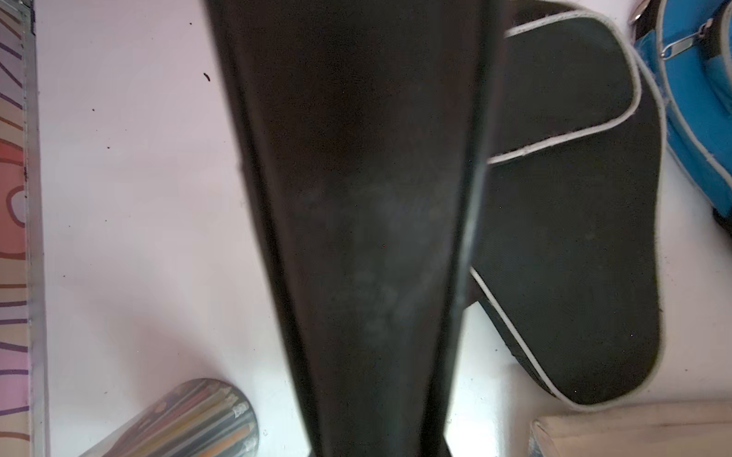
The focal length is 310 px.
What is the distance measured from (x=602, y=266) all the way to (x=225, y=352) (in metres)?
0.289

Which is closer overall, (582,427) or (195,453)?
(195,453)

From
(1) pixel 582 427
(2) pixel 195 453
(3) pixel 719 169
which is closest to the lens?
(2) pixel 195 453

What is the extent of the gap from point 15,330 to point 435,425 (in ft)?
1.261

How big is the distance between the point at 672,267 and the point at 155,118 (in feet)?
1.462

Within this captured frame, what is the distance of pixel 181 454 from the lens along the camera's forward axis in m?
0.170

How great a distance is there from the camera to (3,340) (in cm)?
27.1

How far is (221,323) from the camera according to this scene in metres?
0.245

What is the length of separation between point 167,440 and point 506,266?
23.7cm

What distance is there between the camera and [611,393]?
0.212 m

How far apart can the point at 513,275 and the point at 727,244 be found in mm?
204

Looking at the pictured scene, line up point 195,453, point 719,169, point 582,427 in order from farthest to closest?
point 719,169 > point 582,427 > point 195,453

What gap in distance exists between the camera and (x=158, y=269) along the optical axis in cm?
24.7

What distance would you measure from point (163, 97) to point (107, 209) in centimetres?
9.5

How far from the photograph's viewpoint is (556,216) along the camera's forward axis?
0.224 meters

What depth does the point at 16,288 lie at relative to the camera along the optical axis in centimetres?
28.4

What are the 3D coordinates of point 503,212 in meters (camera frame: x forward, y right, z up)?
(0.226, 0.101, 0.011)

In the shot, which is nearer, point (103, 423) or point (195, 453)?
point (195, 453)

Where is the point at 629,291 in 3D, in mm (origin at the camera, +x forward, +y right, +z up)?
(219, 189, -42)

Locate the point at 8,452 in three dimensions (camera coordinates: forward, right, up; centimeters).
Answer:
(26.8, -30.5, -17.9)

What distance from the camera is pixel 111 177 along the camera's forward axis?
0.829 feet

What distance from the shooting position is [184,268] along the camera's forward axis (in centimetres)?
24.8
